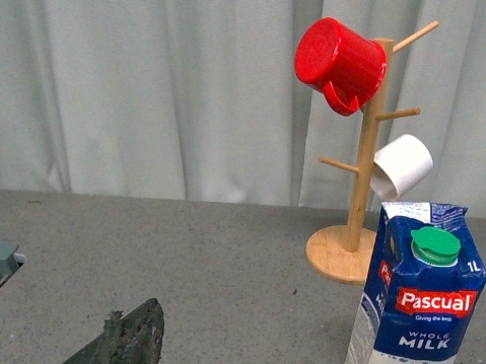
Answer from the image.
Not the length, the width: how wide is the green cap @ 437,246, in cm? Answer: ~3.3 cm
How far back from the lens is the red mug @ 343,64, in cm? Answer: ~38.9 cm
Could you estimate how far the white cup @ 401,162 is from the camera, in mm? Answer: ~508 mm
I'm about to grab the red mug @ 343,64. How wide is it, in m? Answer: ~0.065 m
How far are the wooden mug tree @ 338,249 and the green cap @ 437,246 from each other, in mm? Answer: ~317 mm
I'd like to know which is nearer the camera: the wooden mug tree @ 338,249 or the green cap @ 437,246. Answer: the green cap
